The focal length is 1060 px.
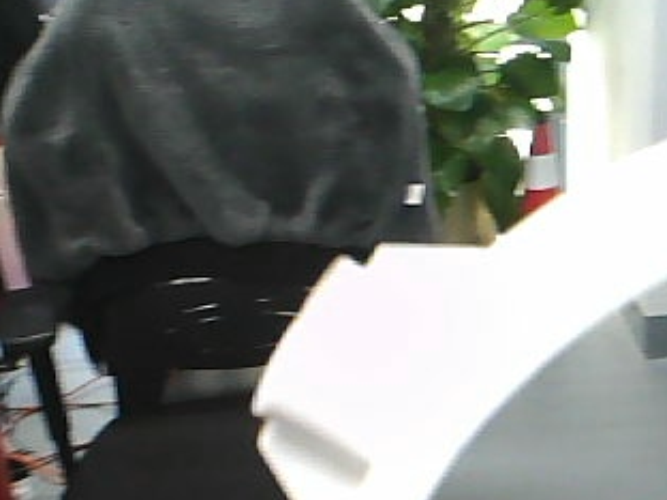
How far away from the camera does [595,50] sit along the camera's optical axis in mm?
2618

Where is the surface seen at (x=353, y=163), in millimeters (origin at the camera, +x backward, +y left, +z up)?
(-1590, -31, 128)

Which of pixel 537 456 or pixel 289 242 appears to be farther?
pixel 537 456

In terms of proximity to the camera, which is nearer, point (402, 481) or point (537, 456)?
point (402, 481)

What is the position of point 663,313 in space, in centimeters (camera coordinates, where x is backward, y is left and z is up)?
(-237.0, -73.8, -14.2)

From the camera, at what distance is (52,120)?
5.154ft

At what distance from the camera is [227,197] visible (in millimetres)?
1606

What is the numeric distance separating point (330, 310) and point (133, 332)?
1586 millimetres

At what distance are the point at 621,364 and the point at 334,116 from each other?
1.174 meters

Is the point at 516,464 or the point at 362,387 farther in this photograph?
the point at 516,464

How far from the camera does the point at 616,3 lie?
2390 mm

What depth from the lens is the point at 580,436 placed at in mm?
2170

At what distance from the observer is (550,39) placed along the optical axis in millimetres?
2628

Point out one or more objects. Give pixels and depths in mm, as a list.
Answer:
- PVC pipe (618,223): 90 mm

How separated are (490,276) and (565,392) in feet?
7.666

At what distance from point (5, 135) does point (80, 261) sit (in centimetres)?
21.6

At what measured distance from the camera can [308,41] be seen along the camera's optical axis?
1.584m

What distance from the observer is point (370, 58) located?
158.5 cm
